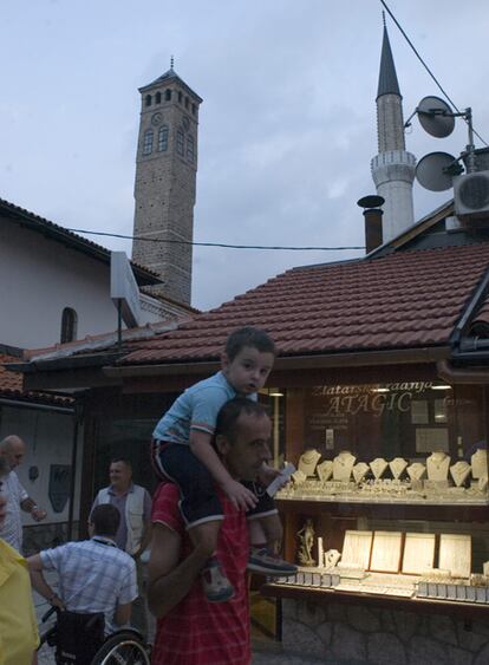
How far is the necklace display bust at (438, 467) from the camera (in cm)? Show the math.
Endpoints: (438, 452), (438, 482)
Real size ≈ 27.9 cm
Size in pixels = 482 − 452 = 30 px
Focal length ≈ 620 px
Depth = focal length × real size ÷ size in pixels = 620 × 27.9 ÷ 30 = 576.6 cm
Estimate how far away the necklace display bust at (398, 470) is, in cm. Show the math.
Endpoints: (398, 457), (398, 480)
Real size ≈ 21.5 cm
Size in pixels = 480 − 457 = 23 px
Depth = focal length × real size ÷ size in pixels = 620 × 21.5 ÷ 23 = 579.6 cm
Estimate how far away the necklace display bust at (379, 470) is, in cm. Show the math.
Endpoints: (378, 458), (378, 479)
Real size ≈ 21.1 cm
Size in pixels = 479 − 458 = 21 px
Depth = focal length × real size ÷ size in pixels = 620 × 21.1 ÷ 21 = 623.0 cm
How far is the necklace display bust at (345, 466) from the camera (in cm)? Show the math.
Endpoints: (344, 451), (344, 482)
Real size ≈ 30.7 cm
Size in pixels = 482 − 451 = 31 px
Depth = focal length × real size ÷ size in pixels = 620 × 30.7 ÷ 31 = 614.0 cm
